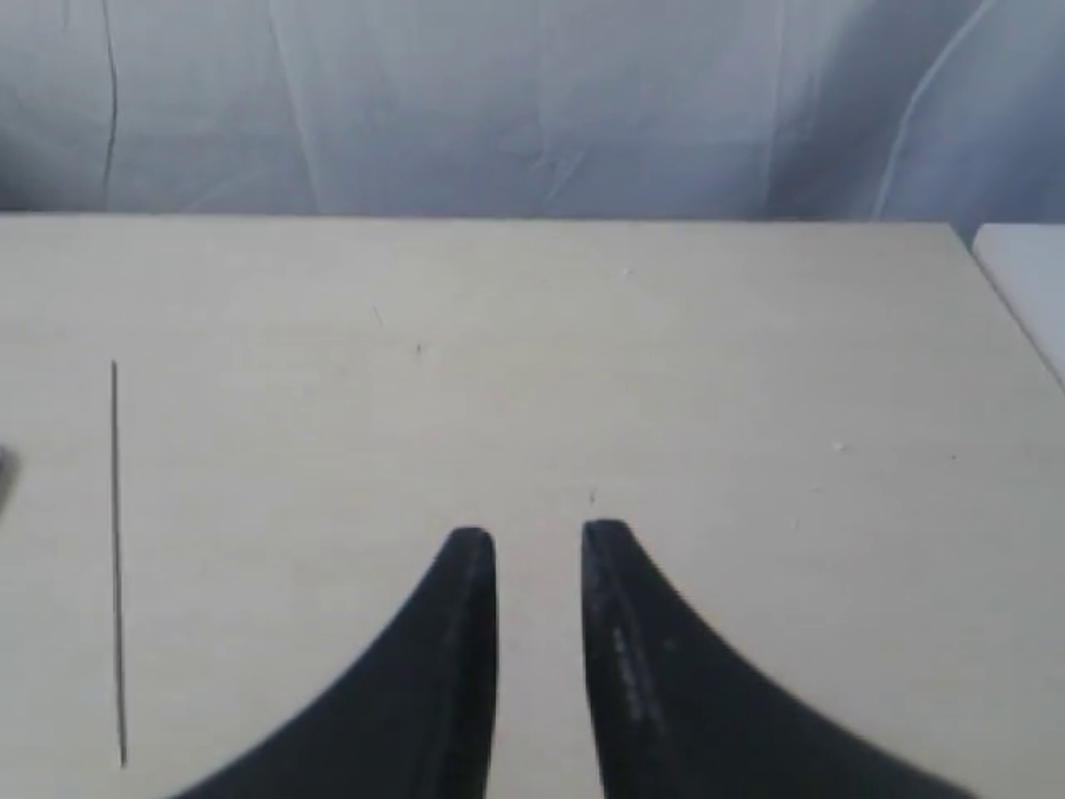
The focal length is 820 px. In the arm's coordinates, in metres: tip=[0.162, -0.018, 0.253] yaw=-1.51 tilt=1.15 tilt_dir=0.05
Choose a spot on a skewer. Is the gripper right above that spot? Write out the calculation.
Skewer: at (117, 568)
Where the gripper would land: below the image
Gap right in the image ≈ -0.227 m
Gap up in the image ≈ 0.198 m
Image right, in the arm's axes = (cos(yaw), sin(yaw)) = (cos(-1.51), sin(-1.51)) = (0.061, -0.998)
Image up, in the arm's axes = (-sin(yaw), cos(yaw)) = (0.998, 0.061)
Move = gap right × image right + gap up × image up = -0.227 × (0.061, -0.998) + 0.198 × (0.998, 0.061) = (0.184, 0.239) m
Goal = tip + move = (0.162, -0.018) + (0.184, 0.239) = (0.346, 0.221) m
Distance to move = √(0.184² + 0.239²) = 0.302 m
Lined up (within 0.02 m)? 0.302 ≥ 0.02, so no
